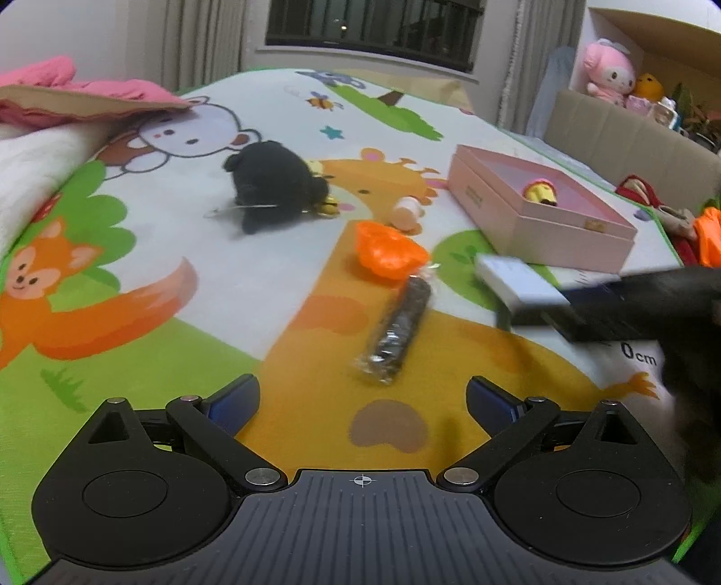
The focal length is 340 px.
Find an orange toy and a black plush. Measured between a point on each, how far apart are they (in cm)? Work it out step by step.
Orange toy: at (386, 252), depth ≈ 24.8 cm
Black plush: at (269, 173), depth ≈ 27.2 cm
Difference in the image plane ≈ 12.3 cm
Depth difference = 27.2 - 24.8 = 2.4 cm
Total distance = √(difference in the image plane² + depth difference²) = √(12.3² + 2.4²) = 12.5 cm
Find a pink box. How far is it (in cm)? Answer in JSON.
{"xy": [584, 234], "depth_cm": 30.1}
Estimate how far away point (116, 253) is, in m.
0.233
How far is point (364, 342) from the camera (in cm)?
19.9
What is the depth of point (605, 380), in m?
0.196
